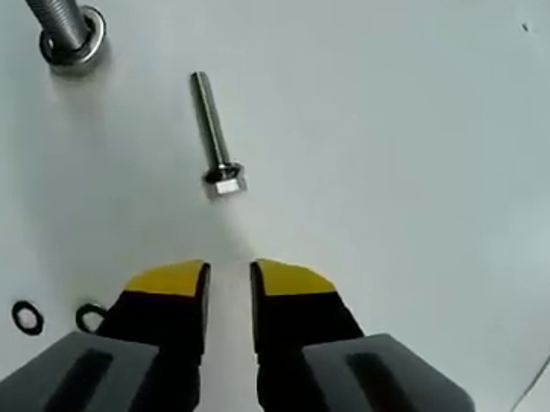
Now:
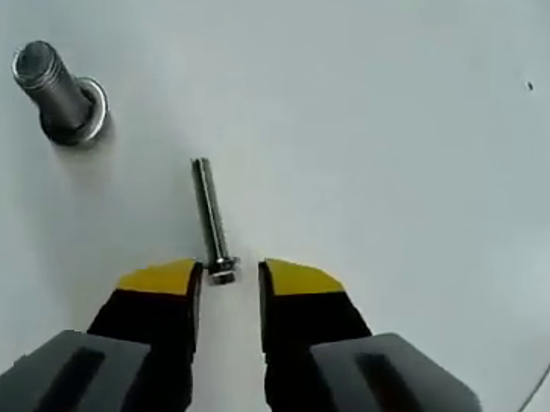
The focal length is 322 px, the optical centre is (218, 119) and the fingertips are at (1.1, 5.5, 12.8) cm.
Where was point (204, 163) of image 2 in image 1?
[202, 76]
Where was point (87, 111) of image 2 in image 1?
[86, 34]
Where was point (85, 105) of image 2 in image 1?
[85, 29]
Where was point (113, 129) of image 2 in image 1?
[111, 55]
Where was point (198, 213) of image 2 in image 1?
[197, 128]
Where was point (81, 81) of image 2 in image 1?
[84, 10]
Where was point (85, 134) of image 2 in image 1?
[84, 54]
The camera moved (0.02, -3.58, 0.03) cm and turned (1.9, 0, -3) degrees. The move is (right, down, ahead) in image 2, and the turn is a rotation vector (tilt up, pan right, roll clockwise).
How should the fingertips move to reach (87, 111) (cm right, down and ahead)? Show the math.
Match in image 1: (86, 34)
Lens distortion: too large to triangulate
Depth by eye ~ 14.3 cm
Right of the camera ~ -6.2 cm
Down from the camera ~ -0.4 cm
Offset = (right, down, depth) - fingertips = (-6.2, -0.4, 14.3) - (1.1, 5.5, 12.8) = (-7.3, -5.9, 1.5) cm
Is that point where the fingertips would close? no
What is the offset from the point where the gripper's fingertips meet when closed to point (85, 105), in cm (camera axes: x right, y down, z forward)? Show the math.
Match in image 1: (85, 29)
Lens distortion: too large to triangulate
Depth by eye ~ 14.0 cm
Right of the camera ~ -6.1 cm
Down from the camera ~ -0.7 cm
Offset = (right, down, depth) - fingertips = (-6.1, -0.7, 14.0) - (1.1, 5.5, 12.8) = (-7.2, -6.2, 1.2) cm
Is that point where the fingertips would close? no
